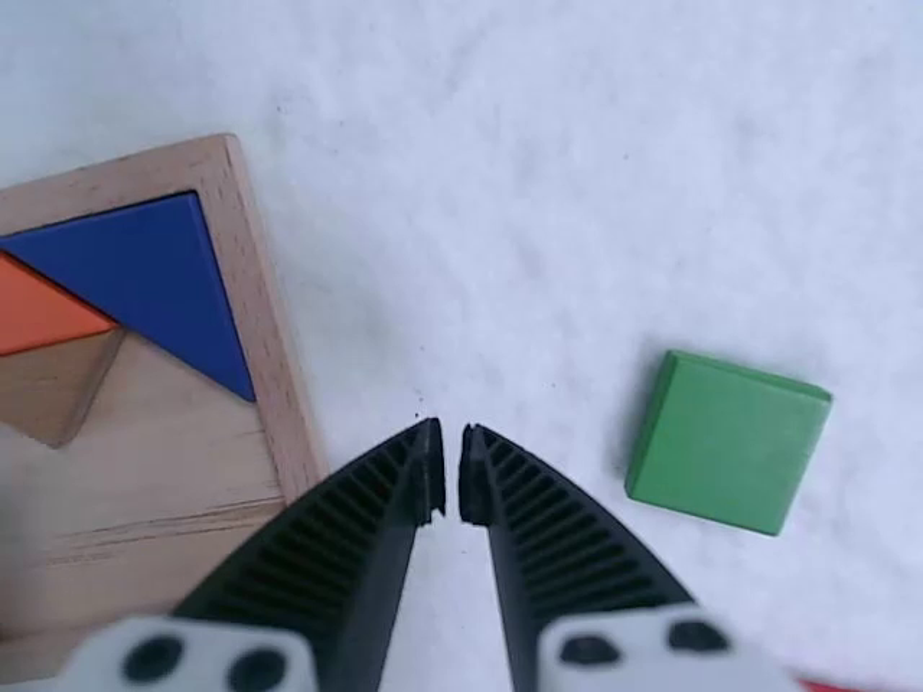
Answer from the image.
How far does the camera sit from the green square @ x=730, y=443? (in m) Its depth is about 0.145 metres.
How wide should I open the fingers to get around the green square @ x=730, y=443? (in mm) About 37 millimetres.
